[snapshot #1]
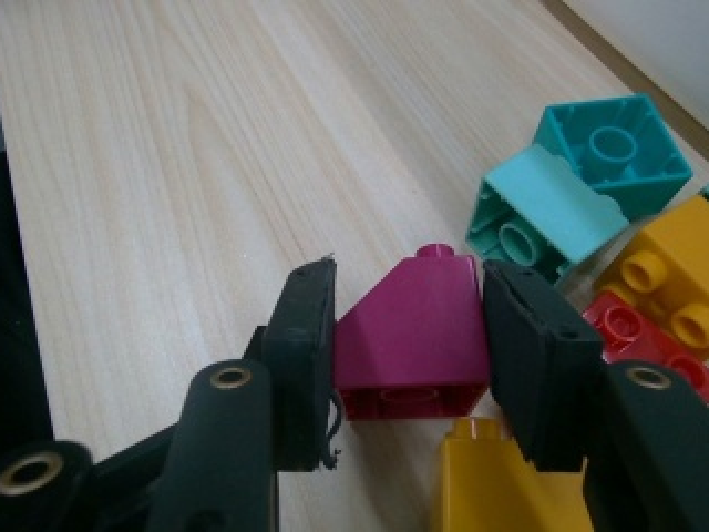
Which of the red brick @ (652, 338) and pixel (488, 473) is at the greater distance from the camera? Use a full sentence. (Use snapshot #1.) Given the red brick @ (652, 338) and pixel (488, 473), the farther one from the lens is the red brick @ (652, 338).
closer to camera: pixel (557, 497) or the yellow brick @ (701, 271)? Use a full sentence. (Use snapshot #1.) In the depth comparison of pixel (557, 497) and the yellow brick @ (701, 271), the closer one is pixel (557, 497).
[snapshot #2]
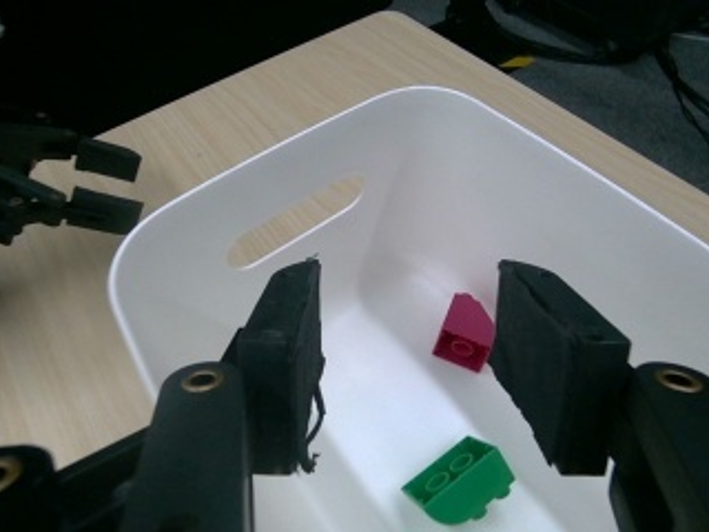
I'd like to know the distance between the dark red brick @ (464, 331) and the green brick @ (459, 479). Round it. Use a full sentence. The dark red brick @ (464, 331) and the green brick @ (459, 479) sit about 8 centimeters from each other.
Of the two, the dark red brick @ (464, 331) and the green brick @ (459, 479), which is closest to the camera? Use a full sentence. Looking at the dark red brick @ (464, 331) and the green brick @ (459, 479), what sits nearer the lens is the green brick.
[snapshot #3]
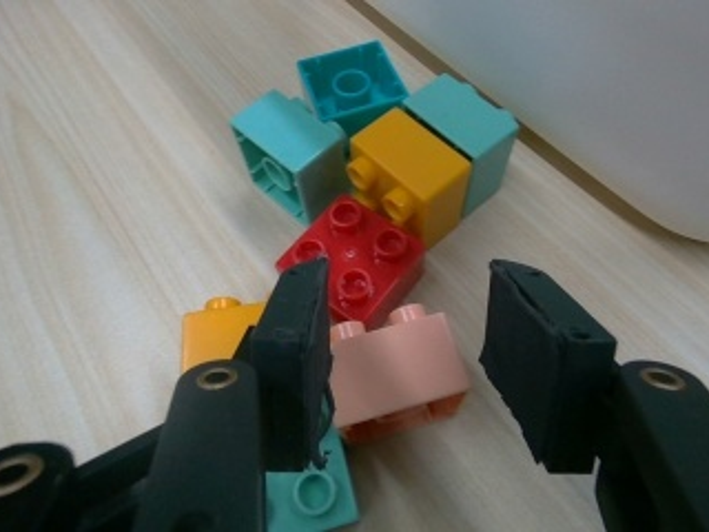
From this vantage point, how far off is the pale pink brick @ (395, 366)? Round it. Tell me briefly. The pale pink brick @ (395, 366) sits 10 centimeters from the camera.
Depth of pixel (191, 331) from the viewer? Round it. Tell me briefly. In camera coordinates, pixel (191, 331) has a depth of 11 centimeters.
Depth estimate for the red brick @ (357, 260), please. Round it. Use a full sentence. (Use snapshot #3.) Along the camera's viewing axis, the red brick @ (357, 260) is 14 centimeters out.
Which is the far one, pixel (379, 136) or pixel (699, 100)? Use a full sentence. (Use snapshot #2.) Comparing pixel (699, 100) and pixel (379, 136), the more distant object is pixel (699, 100).
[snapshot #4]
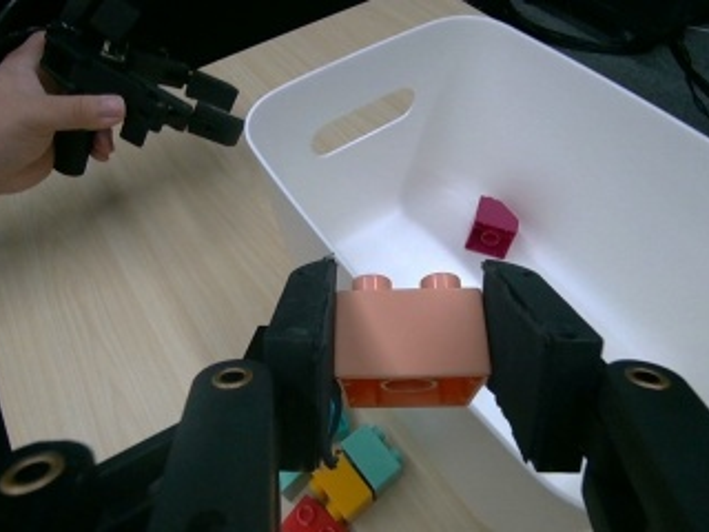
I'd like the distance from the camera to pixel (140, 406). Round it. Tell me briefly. The distance between the lens and pixel (140, 406) is 32 centimeters.
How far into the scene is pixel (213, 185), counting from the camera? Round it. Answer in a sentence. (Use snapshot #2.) The distance between the camera and pixel (213, 185) comes out to 20 centimeters.
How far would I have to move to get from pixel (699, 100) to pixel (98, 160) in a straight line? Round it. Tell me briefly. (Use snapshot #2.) The distance separating pixel (699, 100) and pixel (98, 160) is roughly 167 centimeters.
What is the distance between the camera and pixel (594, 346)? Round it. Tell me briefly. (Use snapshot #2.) The camera is separated from pixel (594, 346) by 7 centimeters.
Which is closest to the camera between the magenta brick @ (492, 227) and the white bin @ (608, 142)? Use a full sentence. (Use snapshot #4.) Looking at the magenta brick @ (492, 227) and the white bin @ (608, 142), the camera sits closer to the white bin.
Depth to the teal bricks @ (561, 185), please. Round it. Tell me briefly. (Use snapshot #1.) The depth at the teal bricks @ (561, 185) is 12 centimeters.
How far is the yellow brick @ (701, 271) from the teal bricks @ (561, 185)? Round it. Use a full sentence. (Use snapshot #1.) The Euclidean distance from the yellow brick @ (701, 271) to the teal bricks @ (561, 185) measures 4 centimeters.
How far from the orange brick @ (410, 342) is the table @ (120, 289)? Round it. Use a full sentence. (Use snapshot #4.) The distance from the table @ (120, 289) to the orange brick @ (410, 342) is 34 centimeters.
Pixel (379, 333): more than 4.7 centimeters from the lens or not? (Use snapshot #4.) yes
